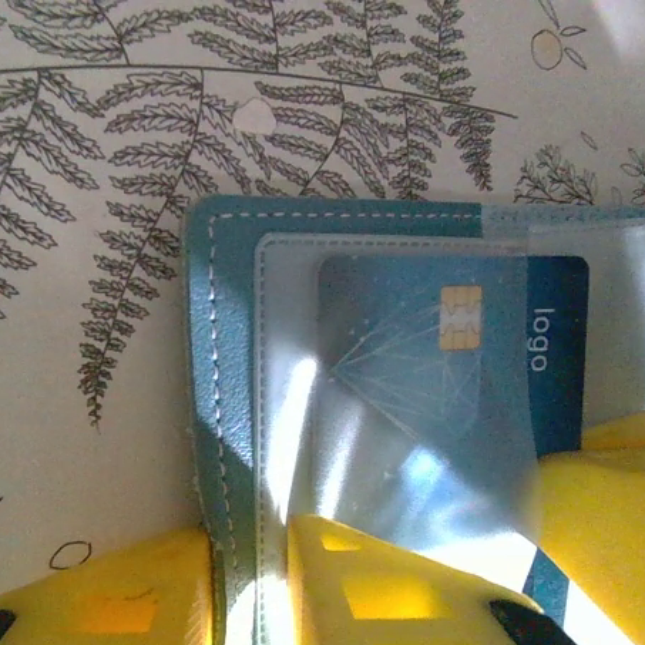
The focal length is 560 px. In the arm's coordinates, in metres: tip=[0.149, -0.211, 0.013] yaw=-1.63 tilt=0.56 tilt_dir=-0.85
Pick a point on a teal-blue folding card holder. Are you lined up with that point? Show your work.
Teal-blue folding card holder: pixel (215, 427)
Where the gripper would land: (251, 545)
Offset right in the picture ≈ -0.007 m
Offset up in the picture ≈ 0.022 m
Picture right, in the arm's axes = (cos(yaw), sin(yaw)) = (cos(-1.63), sin(-1.63)) = (-0.059, -0.998)
Picture up, in the arm's axes = (-sin(yaw), cos(yaw)) = (0.998, -0.059)
Move = offset right · picture right + offset up · picture up = -0.007 · (-0.059, -0.998) + 0.022 · (0.998, -0.059) = (0.022, 0.006) m
New position = tip + move = (0.149, -0.211) + (0.022, 0.006) = (0.171, -0.205) m
Length of the move = √(0.022² + 0.006²) = 0.023 m
Lined up (within 0.02 m)? 0.023 ≥ 0.02, so no
